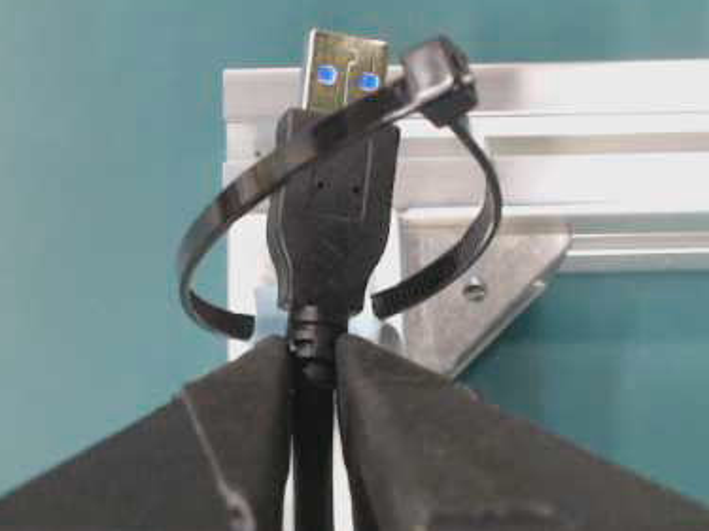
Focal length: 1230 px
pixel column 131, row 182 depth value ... 9.2 inches
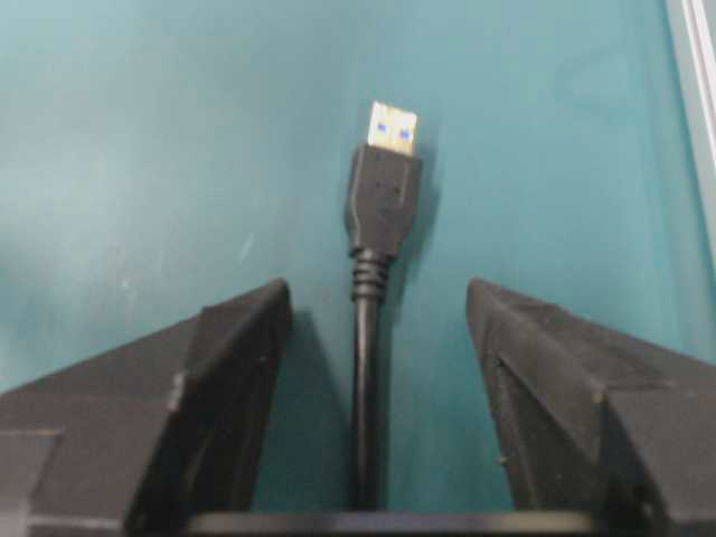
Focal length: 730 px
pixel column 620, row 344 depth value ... 3.9 inches
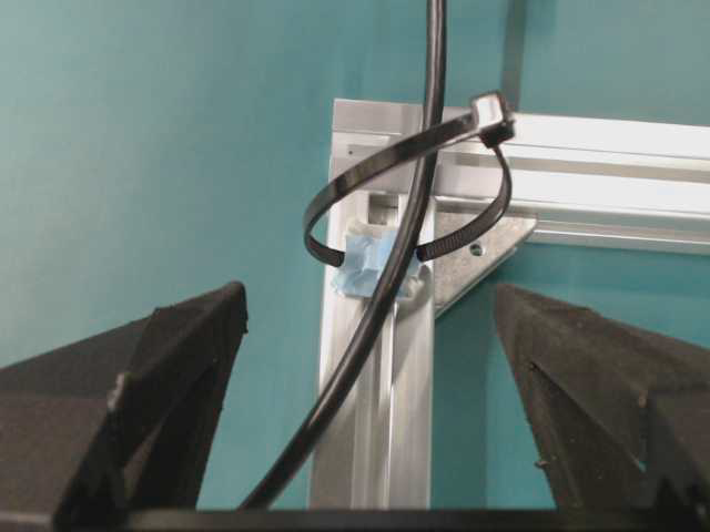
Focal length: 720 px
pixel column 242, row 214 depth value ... 8.5 inches
